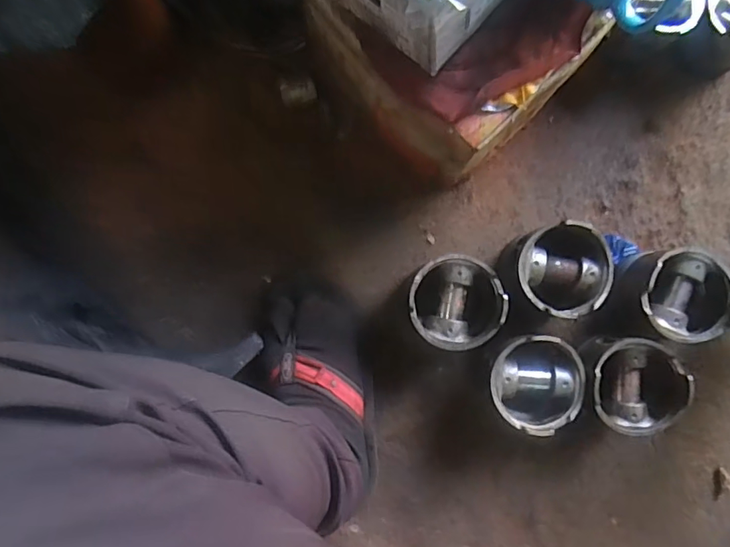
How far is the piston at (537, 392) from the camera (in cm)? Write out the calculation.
Endpoints: (537, 336), (537, 437)
Real size ≈ 10.6 cm
Size in the image = 437 - 336 = 101 px
Focal length ≈ 500 px
Distance = focal length × real size / size in the image = 500 × 10.6 / 101 = 52.5 cm
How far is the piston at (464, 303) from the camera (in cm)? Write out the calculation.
Endpoints: (408, 302), (509, 302)
Real size ≈ 10.6 cm
Size in the image = 509 - 408 = 101 px
Distance = focal length × real size / size in the image = 500 × 10.6 / 101 = 52.5 cm
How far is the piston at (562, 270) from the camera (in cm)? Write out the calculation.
Endpoints: (496, 269), (614, 269)
Real size ≈ 12.4 cm
Size in the image = 614 - 496 = 118 px
Distance = focal length × real size / size in the image = 500 × 12.4 / 118 = 52.5 cm
